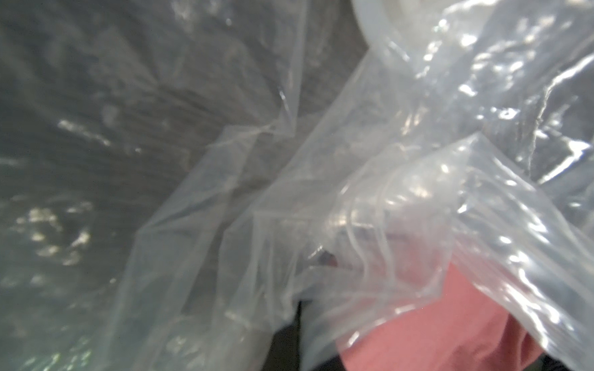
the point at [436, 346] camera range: 15.3 centimetres
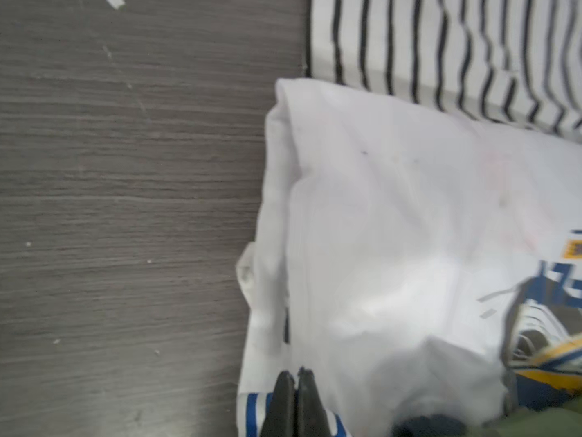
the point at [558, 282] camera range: 15.4 centimetres
